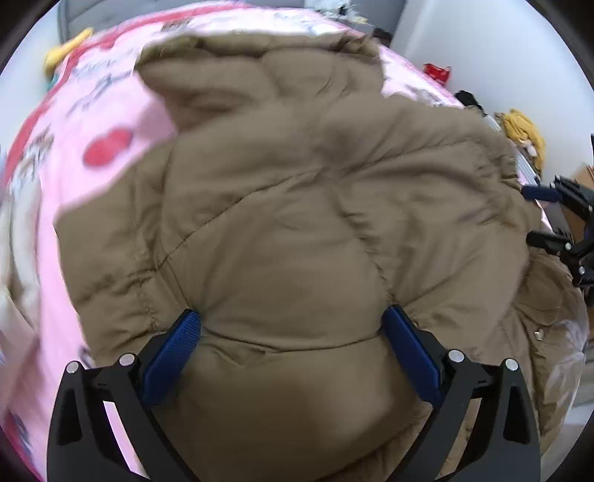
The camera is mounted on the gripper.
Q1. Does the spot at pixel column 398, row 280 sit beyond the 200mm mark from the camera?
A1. no

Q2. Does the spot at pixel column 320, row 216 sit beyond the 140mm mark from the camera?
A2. no

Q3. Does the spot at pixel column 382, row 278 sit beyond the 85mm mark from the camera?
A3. yes

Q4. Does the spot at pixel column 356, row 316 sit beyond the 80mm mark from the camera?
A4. yes

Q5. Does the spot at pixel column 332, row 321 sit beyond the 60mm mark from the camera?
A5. yes

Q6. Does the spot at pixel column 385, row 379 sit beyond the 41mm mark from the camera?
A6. yes

